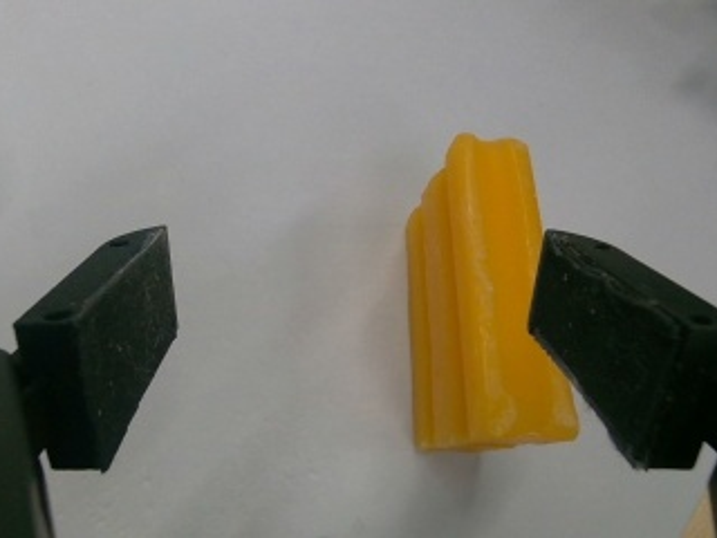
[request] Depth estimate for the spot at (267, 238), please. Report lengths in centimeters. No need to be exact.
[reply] 23cm
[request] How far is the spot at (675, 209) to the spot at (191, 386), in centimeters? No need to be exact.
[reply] 27cm
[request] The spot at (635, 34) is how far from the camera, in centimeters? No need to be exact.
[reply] 33cm
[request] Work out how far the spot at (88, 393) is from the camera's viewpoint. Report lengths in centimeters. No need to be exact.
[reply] 7cm
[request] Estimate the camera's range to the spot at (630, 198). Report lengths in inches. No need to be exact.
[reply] 11in
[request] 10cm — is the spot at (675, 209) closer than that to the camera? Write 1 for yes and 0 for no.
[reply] 0
